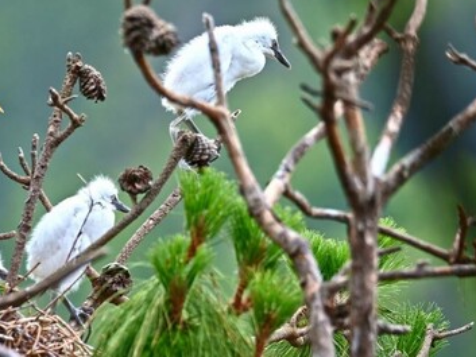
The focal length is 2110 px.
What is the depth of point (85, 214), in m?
3.108
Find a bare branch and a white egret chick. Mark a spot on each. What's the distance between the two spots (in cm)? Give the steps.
Bare branch: at (45, 162), depth ≈ 272.7 cm
White egret chick: at (72, 232), depth ≈ 308.8 cm
Offset in the image plane ≈ 11.3 cm
Depth offset = 308.8 − 272.7 = 36.1 cm
Distance = √(offset in the image plane² + depth offset²) = √(11.3² + 36.1²) = 37.8 cm
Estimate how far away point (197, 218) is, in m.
2.288
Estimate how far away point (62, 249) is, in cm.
308.8
